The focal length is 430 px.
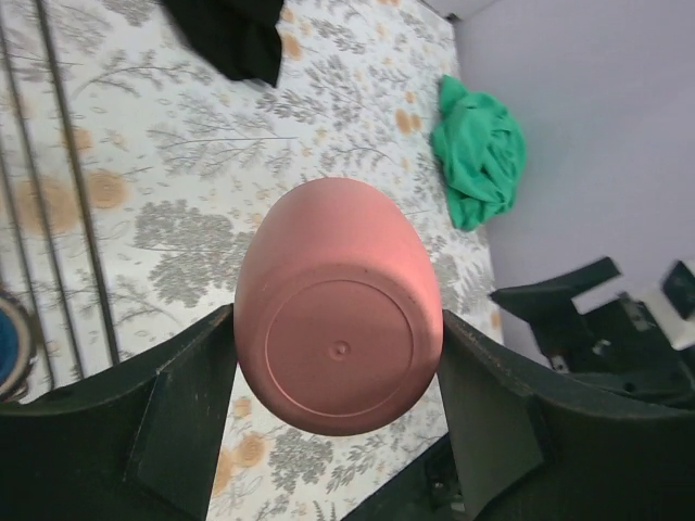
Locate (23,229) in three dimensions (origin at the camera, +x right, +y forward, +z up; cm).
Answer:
(-20.4, 27.2, 2.3)

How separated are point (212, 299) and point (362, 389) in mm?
278

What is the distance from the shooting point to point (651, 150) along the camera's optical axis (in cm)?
68.5

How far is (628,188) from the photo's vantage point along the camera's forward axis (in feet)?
2.327

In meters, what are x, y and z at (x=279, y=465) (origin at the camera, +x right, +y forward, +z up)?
(-0.056, 0.398, -0.189)

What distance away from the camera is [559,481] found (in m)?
0.062

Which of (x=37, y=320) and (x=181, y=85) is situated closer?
(x=37, y=320)

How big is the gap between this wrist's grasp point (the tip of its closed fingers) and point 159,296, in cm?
23.1

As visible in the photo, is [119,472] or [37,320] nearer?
[119,472]

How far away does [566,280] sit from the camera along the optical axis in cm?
40.4

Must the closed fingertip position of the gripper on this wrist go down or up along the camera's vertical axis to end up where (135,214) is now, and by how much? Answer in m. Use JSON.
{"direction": "up", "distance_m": 0.057}

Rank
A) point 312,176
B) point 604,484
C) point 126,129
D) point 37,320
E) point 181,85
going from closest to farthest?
point 604,484
point 37,320
point 126,129
point 181,85
point 312,176

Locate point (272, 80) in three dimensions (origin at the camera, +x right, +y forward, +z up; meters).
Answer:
(-0.068, 0.430, 0.186)

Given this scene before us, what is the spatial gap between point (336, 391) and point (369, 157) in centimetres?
48.4

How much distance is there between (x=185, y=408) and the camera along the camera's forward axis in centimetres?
9.3

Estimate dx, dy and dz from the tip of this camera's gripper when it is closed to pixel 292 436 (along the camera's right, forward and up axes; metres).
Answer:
(-0.044, 0.264, -0.150)

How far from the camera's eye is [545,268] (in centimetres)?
80.5

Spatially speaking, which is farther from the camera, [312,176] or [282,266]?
[312,176]

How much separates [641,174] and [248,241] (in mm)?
667

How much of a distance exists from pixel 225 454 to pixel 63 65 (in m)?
0.325

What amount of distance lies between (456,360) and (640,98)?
2.610ft

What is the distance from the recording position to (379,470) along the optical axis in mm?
503

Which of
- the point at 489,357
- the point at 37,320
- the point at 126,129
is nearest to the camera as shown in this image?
the point at 489,357

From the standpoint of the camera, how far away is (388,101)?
24.31 inches

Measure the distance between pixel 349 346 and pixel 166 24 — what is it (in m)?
0.377

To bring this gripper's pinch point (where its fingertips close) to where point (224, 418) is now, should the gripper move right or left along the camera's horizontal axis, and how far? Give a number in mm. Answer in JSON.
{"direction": "left", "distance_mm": 32}

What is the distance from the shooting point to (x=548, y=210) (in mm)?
791
